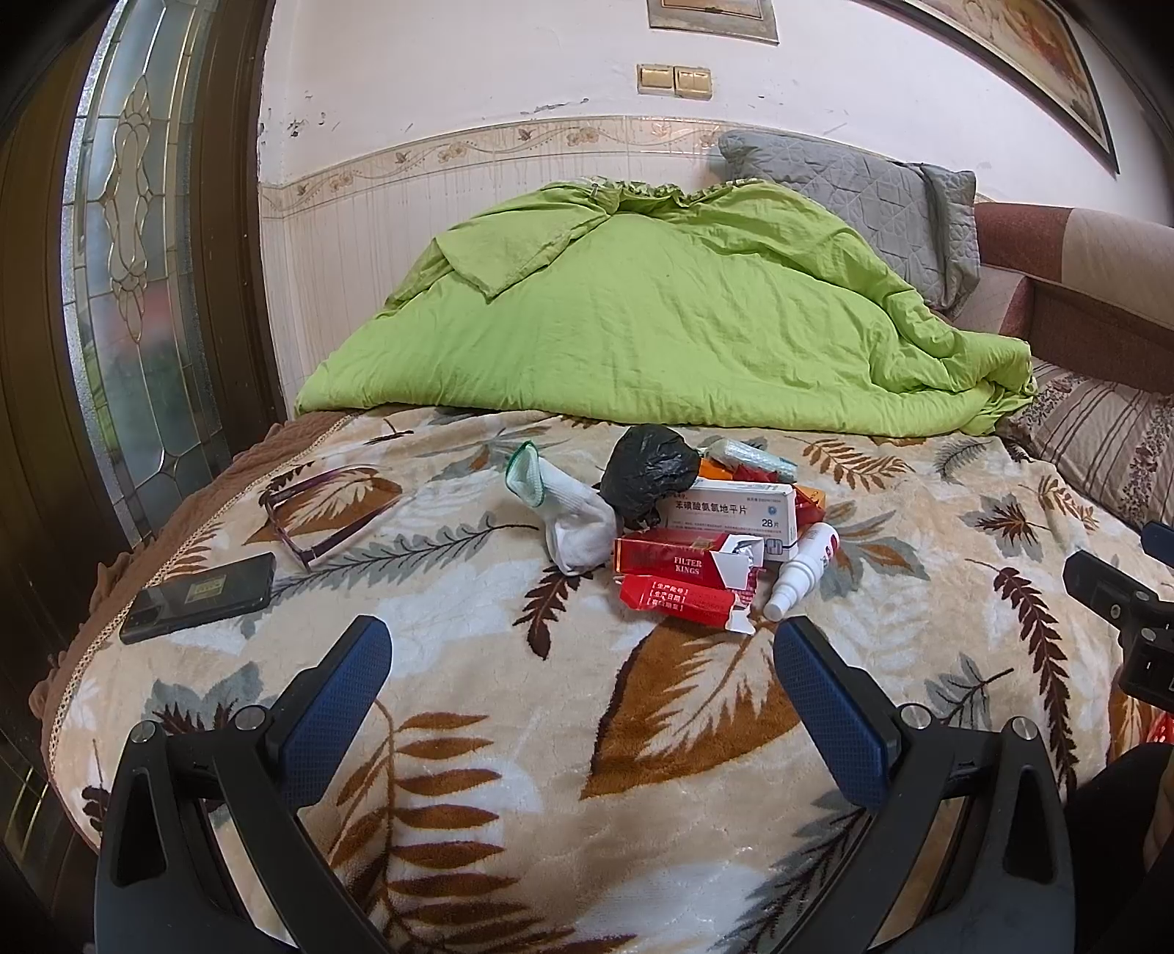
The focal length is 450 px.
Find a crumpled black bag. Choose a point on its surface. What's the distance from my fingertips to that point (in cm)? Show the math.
Where the fingertips would meet: at (583, 606), depth ≈ 13.1 cm
Crumpled black bag: at (649, 469), depth ≈ 30.5 cm
Forward = object depth - fingertip depth = 30.5 - 13.1 = 17.4 cm
Right of the fingertips ≈ 4.5 cm
Down from the fingertips ≈ -4.8 cm
Total distance = √(forward² + right² + down²) = √(17.4² + 4.5² + (-4.8)²) = 18.6 cm
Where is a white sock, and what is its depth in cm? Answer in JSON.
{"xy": [573, 522], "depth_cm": 31.2}
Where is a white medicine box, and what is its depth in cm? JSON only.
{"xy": [735, 515], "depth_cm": 29.9}
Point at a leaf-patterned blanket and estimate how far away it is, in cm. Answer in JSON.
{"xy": [454, 734], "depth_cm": 19.0}
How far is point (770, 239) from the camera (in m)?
0.705
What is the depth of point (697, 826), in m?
0.147
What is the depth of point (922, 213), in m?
0.674
